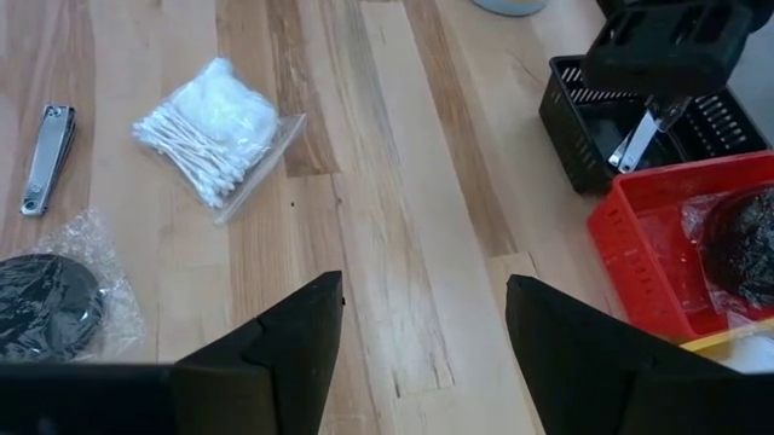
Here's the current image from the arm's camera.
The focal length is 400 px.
Measured from the gripper fingertips, where does the white cotton-swab sachet sit? Use mm and the camera axes x right, y down, z forward, and give x, y, z.
(-132, -83, 168)
